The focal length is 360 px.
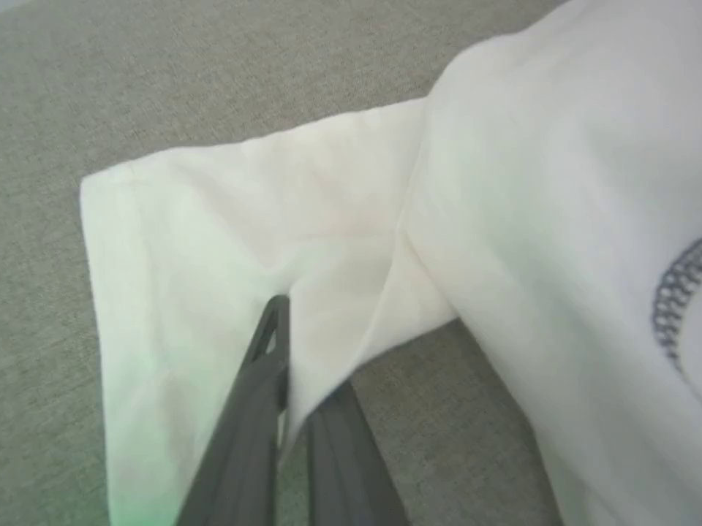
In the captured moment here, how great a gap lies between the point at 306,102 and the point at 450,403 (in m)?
0.121

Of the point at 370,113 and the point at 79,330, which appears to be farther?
the point at 370,113

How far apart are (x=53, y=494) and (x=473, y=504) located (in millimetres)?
109

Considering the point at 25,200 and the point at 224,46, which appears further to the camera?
the point at 224,46

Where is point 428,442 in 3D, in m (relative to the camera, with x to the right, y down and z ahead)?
(0.021, 0.049, 0.101)

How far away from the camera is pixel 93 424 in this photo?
8.9 centimetres

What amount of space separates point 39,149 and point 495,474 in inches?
7.46

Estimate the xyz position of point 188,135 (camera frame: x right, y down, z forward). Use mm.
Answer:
(-63, -49, 131)

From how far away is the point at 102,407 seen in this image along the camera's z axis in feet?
0.298

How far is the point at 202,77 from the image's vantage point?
0.478ft

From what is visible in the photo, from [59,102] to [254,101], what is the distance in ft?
0.275

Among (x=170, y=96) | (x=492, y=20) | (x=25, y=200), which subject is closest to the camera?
(x=25, y=200)

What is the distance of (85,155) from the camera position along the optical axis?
0.403 feet

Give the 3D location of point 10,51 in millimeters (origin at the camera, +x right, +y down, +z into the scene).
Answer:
(-165, -104, 147)

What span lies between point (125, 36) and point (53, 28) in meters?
0.043

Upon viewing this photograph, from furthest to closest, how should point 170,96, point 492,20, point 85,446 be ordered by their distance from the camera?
point 492,20 → point 170,96 → point 85,446

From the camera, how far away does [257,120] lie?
0.449ft

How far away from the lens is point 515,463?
104 mm

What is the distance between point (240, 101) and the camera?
0.141m

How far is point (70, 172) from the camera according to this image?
0.391ft

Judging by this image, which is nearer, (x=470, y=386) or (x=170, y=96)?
(x=470, y=386)

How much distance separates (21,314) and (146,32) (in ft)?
0.465

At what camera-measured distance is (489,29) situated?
17.7 centimetres
